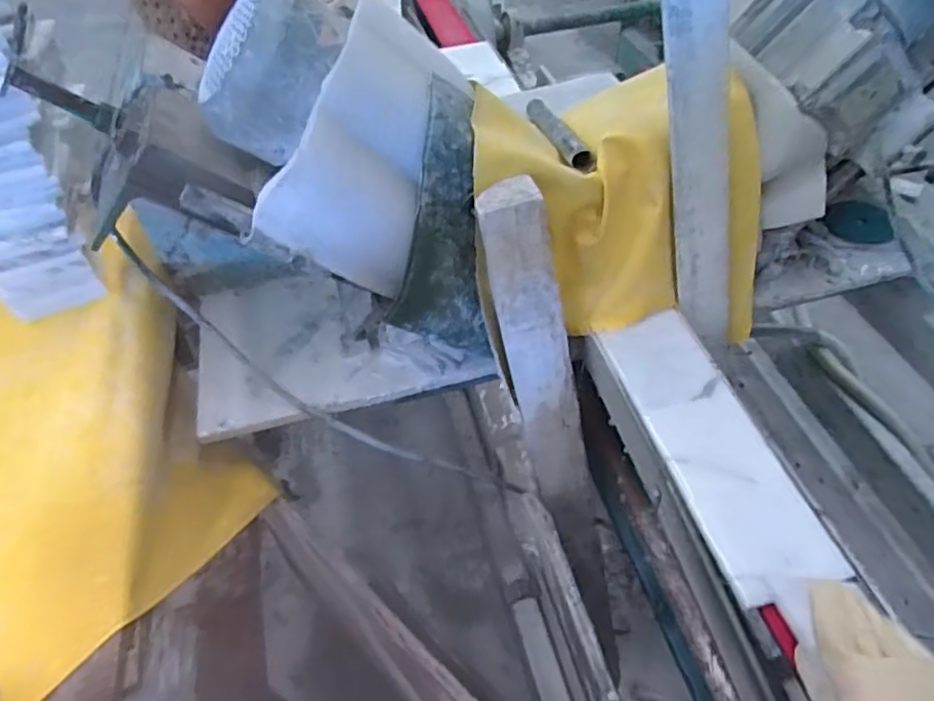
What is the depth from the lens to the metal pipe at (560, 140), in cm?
78.2
